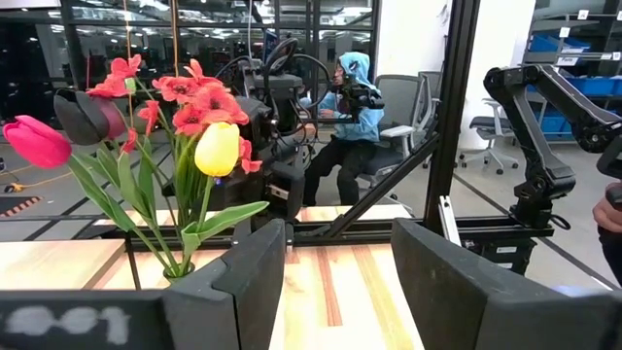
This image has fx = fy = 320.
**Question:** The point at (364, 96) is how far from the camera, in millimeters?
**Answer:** 1828

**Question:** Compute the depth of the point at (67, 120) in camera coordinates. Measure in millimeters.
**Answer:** 255

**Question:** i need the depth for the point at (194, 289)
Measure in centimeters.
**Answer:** 6.1

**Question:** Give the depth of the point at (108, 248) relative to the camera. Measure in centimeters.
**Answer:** 38.6

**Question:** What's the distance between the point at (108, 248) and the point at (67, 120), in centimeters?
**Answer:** 19.5

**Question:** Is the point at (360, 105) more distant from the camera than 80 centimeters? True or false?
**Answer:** true

